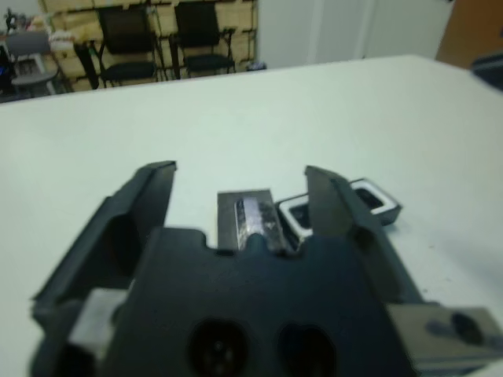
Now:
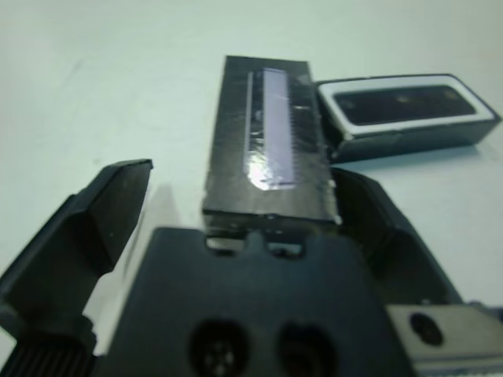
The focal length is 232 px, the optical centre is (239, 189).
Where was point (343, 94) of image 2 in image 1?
[295, 207]
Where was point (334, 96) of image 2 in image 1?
[289, 209]
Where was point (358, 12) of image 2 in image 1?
[300, 132]
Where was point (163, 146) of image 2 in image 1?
hidden
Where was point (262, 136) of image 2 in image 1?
hidden
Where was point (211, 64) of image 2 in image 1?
[205, 190]
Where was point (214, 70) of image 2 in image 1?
[207, 194]
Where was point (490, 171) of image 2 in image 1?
[407, 241]
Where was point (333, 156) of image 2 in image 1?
hidden
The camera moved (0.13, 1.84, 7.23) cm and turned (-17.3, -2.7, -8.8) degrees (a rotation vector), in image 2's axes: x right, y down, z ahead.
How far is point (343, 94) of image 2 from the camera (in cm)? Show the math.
In image 1: (295, 207)
Lens distortion: small
Corrected for the turn = (295, 207) rotated by (17.3, 2.7, 8.8) degrees = (310, 146)
Parallax in y = 146 − 94 = 52 px
Pixels from centre = 146 − 189 = -43 px
Depth = (focal length × move down − pixels from centre × move ahead) / parallax = (232 × 1.84 − (-43) × 7.23) / 52 = (426.88 − (-310.89)) / 52 = 737.77 / 52 = 14.2 cm
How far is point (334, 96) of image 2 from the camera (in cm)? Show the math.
In image 1: (289, 209)
Lens distortion: small
Corrected for the turn = (289, 209) rotated by (17.3, 2.7, 8.8) degrees = (303, 147)
Parallax in y = 147 − 96 = 51 px
Pixels from centre = 147 − 189 = -42 px
Depth = (focal length × move down − pixels from centre × move ahead) / parallax = (232 × 1.84 − (-42) × 7.23) / 51 = (426.88 − (-303.66)) / 51 = 730.54 / 51 = 14.3 cm
